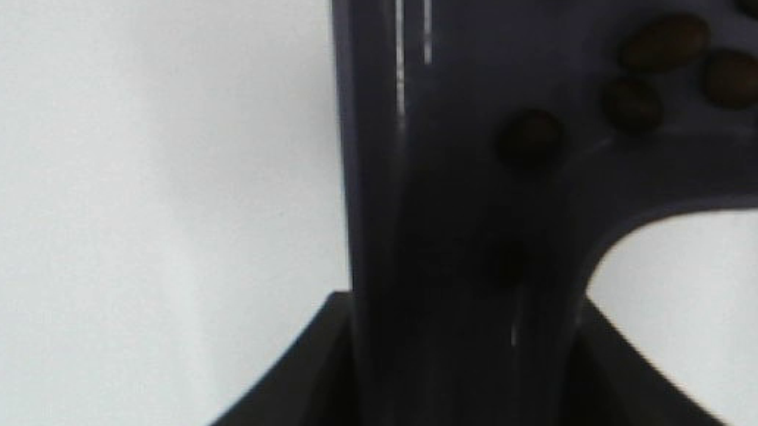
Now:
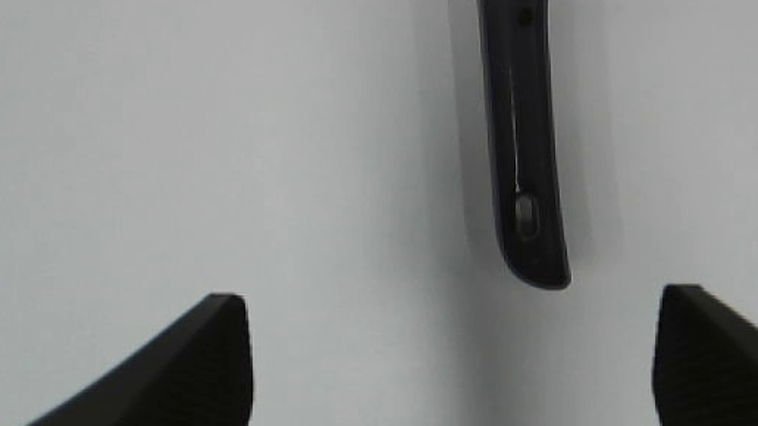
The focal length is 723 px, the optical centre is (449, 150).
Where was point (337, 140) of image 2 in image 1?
[160, 190]
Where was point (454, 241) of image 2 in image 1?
hidden
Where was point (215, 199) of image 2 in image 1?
out of view
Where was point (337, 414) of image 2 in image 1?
out of view
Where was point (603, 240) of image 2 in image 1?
hidden
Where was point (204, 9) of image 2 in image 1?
out of view
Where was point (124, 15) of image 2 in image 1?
out of view
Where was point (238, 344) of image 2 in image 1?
on the gripper
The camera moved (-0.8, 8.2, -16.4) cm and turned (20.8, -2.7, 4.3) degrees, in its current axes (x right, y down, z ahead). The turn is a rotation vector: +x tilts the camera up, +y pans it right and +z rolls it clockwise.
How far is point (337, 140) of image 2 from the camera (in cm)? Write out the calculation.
In image 1: (160, 190)
Lens distortion: small
Corrected for the turn = (160, 190) rotated by (-20.8, 2.7, -4.3) degrees = (188, 491)
Disparity in y = 491 - 140 = 351 px
Pixels from centre = 491 - 150 = 341 px
Depth = (focal length * move down - pixels from centre * move ahead) / disparity = (723 * 8.2 - 341 * (-16.4)) / 351 = (5928.6 - (-5592.4)) / 351 = 11521 / 351 = 32.8 cm
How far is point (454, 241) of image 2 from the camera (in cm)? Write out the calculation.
In image 1: hidden, so can't triangulate
Estimated depth ~ 32.7 cm
